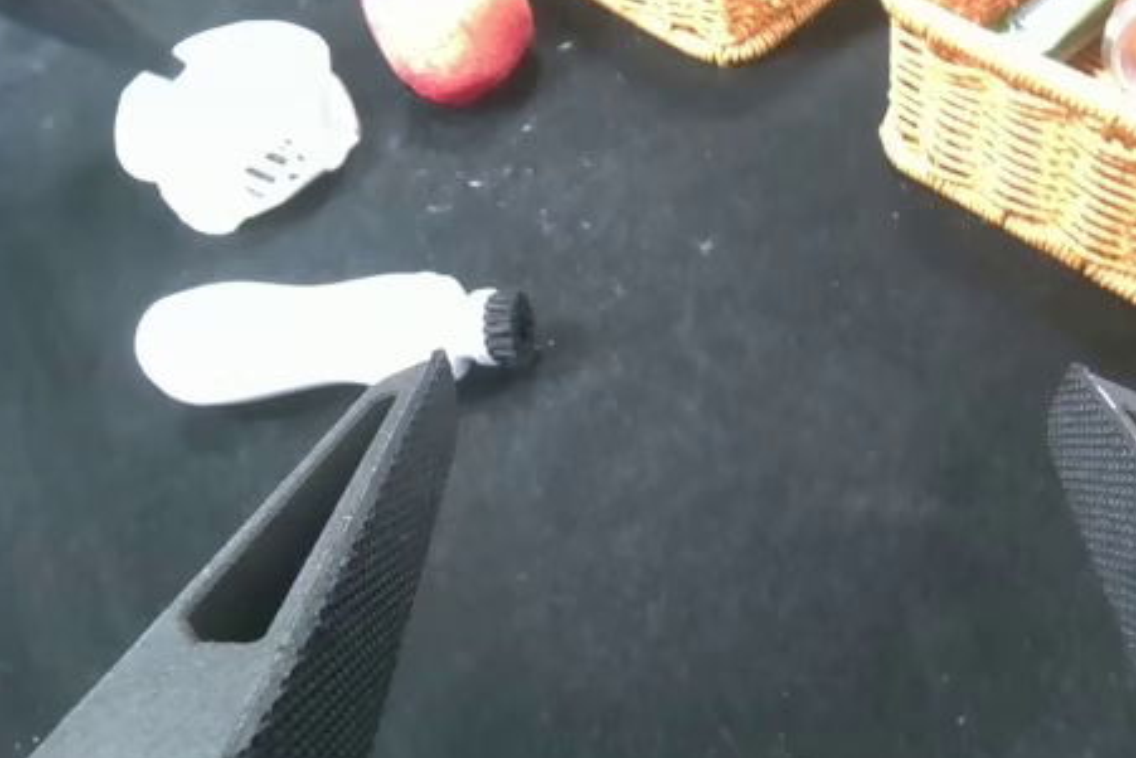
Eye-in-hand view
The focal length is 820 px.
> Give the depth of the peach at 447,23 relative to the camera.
34.5 cm
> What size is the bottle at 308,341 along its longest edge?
15.0 cm
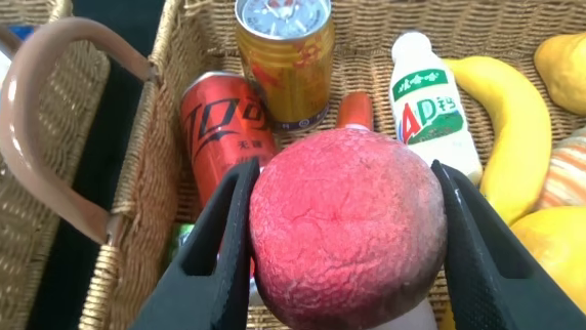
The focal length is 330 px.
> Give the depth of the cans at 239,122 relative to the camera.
21.0 cm
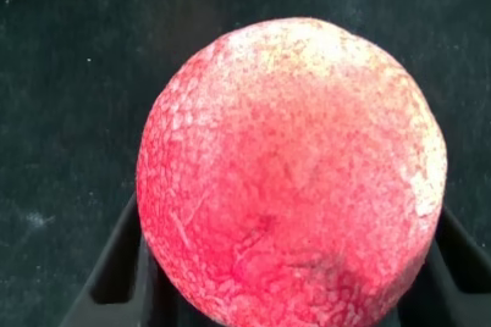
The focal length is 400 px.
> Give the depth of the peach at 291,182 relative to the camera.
6.3 cm
